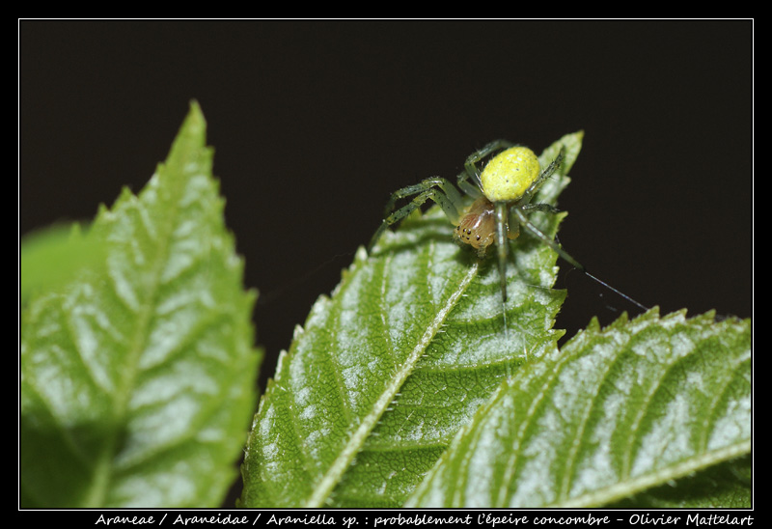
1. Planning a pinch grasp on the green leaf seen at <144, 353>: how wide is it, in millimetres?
15 mm
